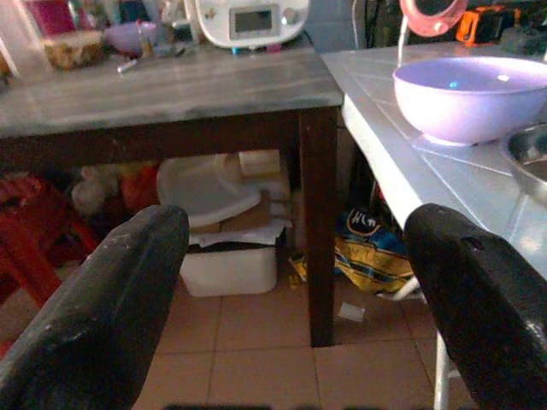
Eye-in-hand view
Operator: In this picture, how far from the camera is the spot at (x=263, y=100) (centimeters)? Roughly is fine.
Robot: About 52 cm from the camera.
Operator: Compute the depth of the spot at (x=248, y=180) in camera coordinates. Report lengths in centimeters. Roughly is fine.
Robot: That's 109 cm.
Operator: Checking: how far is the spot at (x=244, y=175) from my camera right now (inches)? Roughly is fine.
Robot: It's 44 in away.
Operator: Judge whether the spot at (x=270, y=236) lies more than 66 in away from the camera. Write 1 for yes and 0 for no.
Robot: 0
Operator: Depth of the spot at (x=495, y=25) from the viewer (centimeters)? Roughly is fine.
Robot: The spot at (x=495, y=25) sits about 68 cm away.
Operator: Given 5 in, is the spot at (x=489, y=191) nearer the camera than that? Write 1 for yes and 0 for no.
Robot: 0
